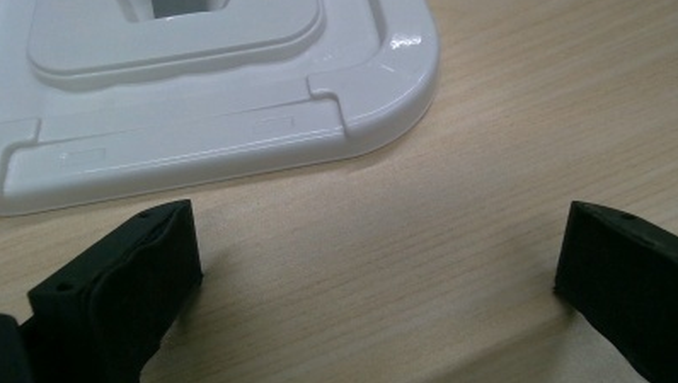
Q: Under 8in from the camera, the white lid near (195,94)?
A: Yes
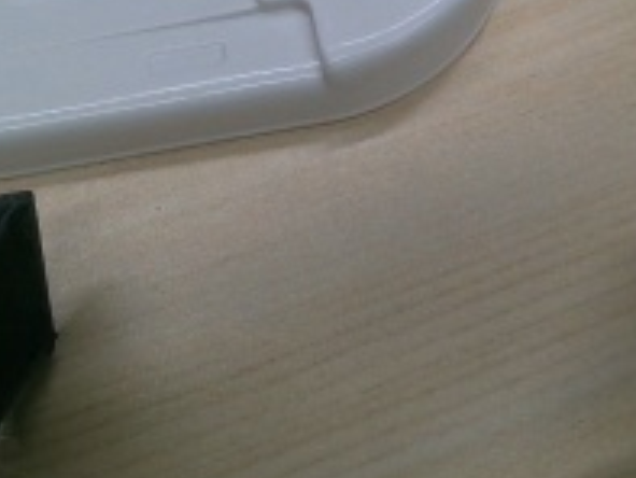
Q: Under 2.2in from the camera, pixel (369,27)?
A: No
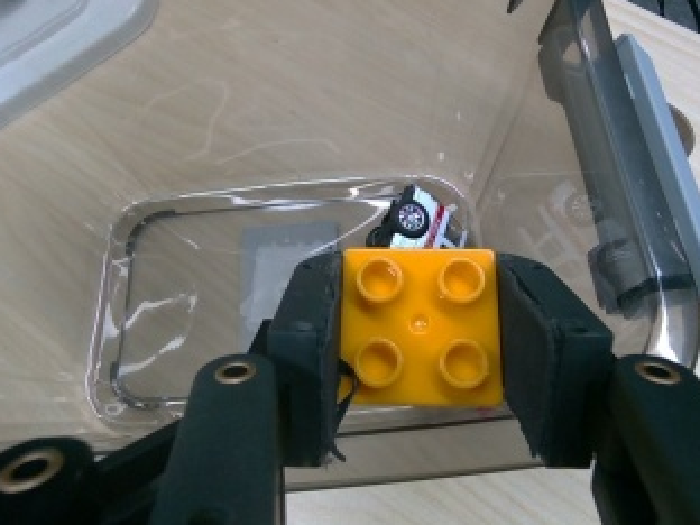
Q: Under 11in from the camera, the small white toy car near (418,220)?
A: Yes
